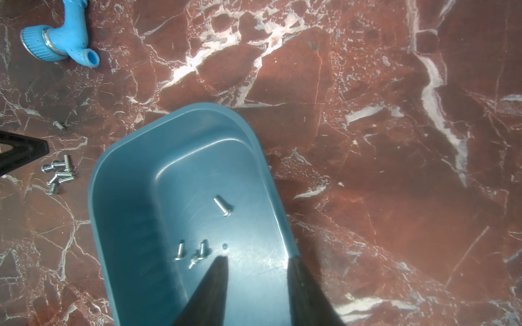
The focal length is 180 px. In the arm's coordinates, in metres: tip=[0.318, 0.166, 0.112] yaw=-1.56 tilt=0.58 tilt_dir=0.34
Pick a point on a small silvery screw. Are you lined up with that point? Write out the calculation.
Small silvery screw: at (227, 211)
Going straight down, the gripper lands at: (277, 221)
Offset right in the picture ≈ -0.053 m
Offset up in the picture ≈ 0.008 m
Picture right, in the arm's axes = (cos(yaw), sin(yaw)) = (cos(-1.56), sin(-1.56)) = (0.011, -1.000)
Picture up, in the arm's axes = (-sin(yaw), cos(yaw)) = (1.000, 0.011)
Move = offset right × picture right + offset up × picture up = -0.053 × (0.011, -1.000) + 0.008 × (1.000, 0.011) = (0.007, 0.053) m
Target = tip + move = (0.318, 0.166) + (0.007, 0.053) = (0.325, 0.219) m
Distance to move = √(0.007² + 0.053²) = 0.053 m
Lined up (within 0.02 m)? 0.053 ≥ 0.02, so no
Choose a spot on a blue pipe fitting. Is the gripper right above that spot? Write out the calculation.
Blue pipe fitting: at (51, 44)
Going straight down, the gripper lands at: (277, 221)
Offset right in the picture ≈ -0.285 m
Offset up in the picture ≈ 0.197 m
Picture right, in the arm's axes = (cos(yaw), sin(yaw)) = (cos(-1.56), sin(-1.56)) = (0.011, -1.000)
Picture up, in the arm's axes = (-sin(yaw), cos(yaw)) = (1.000, 0.011)
Move = offset right × picture right + offset up × picture up = -0.285 × (0.011, -1.000) + 0.197 × (1.000, 0.011) = (0.194, 0.287) m
Target = tip + move = (0.318, 0.166) + (0.194, 0.287) = (0.512, 0.453) m
Distance to move = √(0.194² + 0.287²) = 0.346 m
Lined up (within 0.02 m)? 0.346 ≥ 0.02, so no
